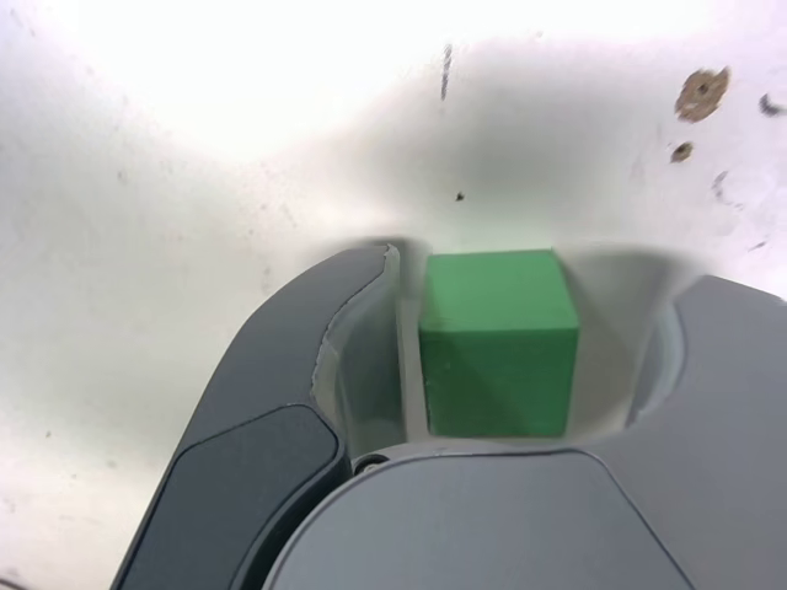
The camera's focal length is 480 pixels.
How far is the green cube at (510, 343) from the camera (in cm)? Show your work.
Physical size ≈ 3.8 cm
Endpoints: (419, 343), (576, 343)
Size in the image = 576 - 419 = 157 px
Distance from the camera = focal length * physical size / size in the image = 480 * 3.8 / 157 = 11.6 cm
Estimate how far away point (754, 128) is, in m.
0.123
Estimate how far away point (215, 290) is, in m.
0.170
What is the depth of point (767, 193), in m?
0.131
